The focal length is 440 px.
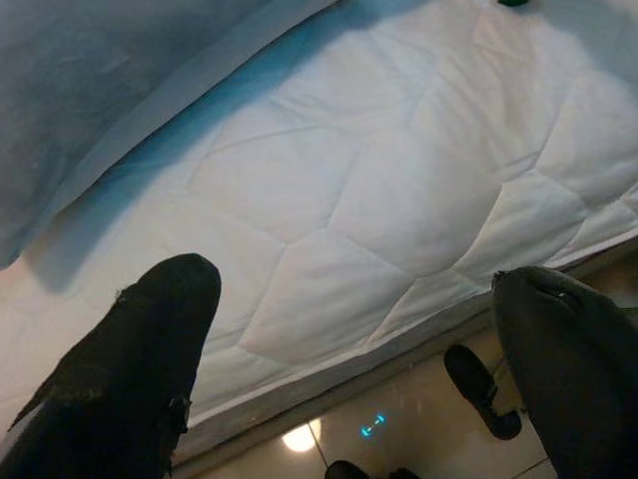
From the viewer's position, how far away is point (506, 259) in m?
0.395

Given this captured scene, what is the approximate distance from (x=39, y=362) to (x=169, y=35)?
0.243 meters

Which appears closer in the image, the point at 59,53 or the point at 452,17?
the point at 59,53

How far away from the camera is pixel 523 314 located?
86mm

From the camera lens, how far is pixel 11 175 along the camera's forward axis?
25.0cm

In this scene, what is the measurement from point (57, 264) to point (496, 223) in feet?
1.166

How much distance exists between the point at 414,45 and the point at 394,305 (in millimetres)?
237

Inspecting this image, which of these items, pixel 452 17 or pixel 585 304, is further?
pixel 452 17

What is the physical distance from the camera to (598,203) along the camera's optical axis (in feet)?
1.322

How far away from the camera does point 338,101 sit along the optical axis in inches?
14.95

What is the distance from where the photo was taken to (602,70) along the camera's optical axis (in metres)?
0.392

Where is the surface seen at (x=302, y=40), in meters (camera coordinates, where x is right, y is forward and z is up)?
(-0.015, 0.406, 0.185)

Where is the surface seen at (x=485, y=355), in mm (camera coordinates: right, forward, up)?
(337, 873, -235)

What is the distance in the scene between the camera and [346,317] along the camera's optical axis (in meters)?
0.356

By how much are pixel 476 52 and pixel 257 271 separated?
27.9 centimetres

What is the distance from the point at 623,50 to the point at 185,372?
1.577 feet

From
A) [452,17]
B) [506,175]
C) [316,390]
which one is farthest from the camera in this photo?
[316,390]

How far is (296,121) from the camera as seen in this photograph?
372 millimetres

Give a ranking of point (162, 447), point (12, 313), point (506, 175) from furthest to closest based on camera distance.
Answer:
point (506, 175) → point (12, 313) → point (162, 447)

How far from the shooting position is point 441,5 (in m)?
0.418

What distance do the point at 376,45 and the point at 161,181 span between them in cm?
22.8

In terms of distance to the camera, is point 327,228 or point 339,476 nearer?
point 327,228

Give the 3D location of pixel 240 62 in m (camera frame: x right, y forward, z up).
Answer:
(-0.063, 0.350, 0.142)
